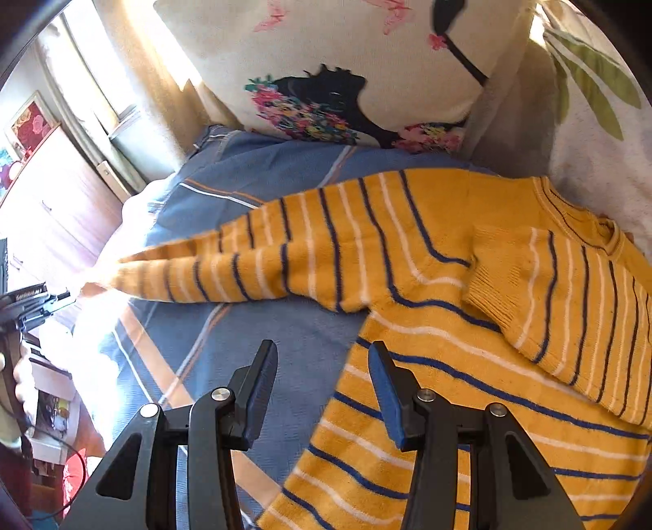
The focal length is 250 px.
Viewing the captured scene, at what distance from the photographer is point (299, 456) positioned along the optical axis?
16.1 centimetres

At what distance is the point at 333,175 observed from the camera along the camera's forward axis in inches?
12.05

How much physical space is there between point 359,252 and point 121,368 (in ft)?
1.09

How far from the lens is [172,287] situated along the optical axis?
24.5 cm

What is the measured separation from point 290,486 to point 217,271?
8.16 inches

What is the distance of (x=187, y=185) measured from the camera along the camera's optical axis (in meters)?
0.38

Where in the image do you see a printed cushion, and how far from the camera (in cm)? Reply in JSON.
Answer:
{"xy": [366, 69], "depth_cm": 18.0}

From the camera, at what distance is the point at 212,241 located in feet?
0.95

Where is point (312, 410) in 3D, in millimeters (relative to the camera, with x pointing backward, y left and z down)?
(-181, 8, 103)

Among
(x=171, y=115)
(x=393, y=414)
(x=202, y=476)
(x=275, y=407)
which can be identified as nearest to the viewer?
(x=202, y=476)

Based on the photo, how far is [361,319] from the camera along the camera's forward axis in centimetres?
21.7

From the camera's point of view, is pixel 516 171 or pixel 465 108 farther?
pixel 516 171

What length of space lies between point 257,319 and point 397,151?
0.894ft

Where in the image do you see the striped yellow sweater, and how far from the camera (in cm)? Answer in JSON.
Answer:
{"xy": [440, 261], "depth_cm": 20.9}

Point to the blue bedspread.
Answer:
[261,338]

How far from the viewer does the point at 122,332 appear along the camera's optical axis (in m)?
0.27

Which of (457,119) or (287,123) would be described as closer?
(457,119)

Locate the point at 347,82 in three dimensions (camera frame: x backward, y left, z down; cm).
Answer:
(-20.5, -2.6, -20.7)

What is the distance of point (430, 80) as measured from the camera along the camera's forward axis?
0.17m
